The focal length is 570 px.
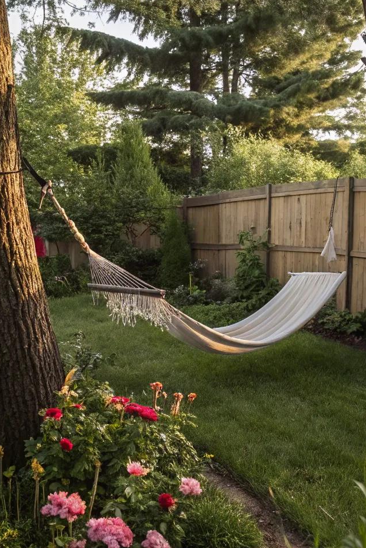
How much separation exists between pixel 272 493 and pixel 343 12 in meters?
12.7

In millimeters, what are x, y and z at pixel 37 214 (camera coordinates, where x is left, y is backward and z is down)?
(2503, -9713, -1030)

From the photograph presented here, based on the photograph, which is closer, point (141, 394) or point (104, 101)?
point (141, 394)

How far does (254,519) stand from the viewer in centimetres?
212

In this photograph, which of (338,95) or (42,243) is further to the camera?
(338,95)

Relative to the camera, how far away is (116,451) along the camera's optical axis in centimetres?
204

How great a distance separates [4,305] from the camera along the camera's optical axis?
2.29 metres

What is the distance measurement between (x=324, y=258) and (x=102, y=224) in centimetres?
503

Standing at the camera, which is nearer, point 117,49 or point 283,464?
point 283,464

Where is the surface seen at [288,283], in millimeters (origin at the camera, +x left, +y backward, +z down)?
(-866, -4669, 77)

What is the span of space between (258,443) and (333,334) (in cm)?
266

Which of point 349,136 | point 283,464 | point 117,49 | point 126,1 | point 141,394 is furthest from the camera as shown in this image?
point 349,136

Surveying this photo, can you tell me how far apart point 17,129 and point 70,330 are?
12.0 feet

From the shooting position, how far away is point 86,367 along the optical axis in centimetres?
327

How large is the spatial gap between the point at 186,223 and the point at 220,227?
42.1 inches

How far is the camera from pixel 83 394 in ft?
7.89

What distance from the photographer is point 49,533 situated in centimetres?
187

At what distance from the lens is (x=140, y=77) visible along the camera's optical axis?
13.9m

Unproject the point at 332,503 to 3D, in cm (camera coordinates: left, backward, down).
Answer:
(-59, -225, 90)

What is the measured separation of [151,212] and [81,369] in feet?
21.2

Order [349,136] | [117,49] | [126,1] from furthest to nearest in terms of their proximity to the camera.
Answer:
1. [349,136]
2. [117,49]
3. [126,1]

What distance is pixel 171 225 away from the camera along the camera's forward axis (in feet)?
28.5

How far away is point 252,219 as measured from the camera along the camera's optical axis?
7224 millimetres
